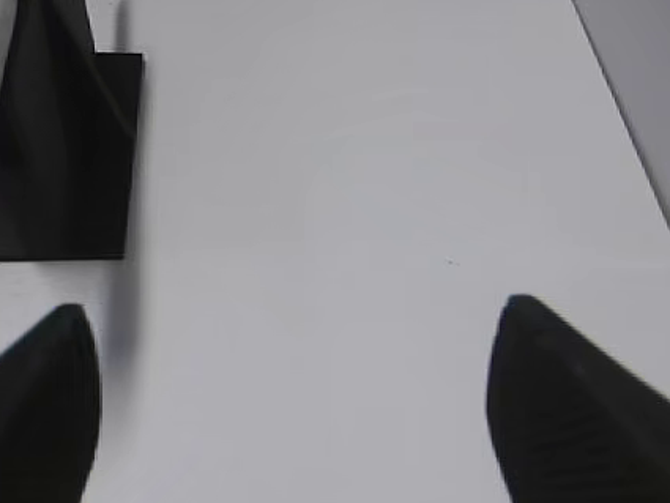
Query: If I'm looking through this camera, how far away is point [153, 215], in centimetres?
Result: 41.6 cm.
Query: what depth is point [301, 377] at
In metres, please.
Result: 0.371 m.
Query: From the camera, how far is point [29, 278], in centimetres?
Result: 38.8 cm.
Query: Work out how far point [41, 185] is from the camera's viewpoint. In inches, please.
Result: 13.7 in.
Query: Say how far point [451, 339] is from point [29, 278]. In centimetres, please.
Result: 21.4 cm.
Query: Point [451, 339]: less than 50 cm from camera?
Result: Yes.
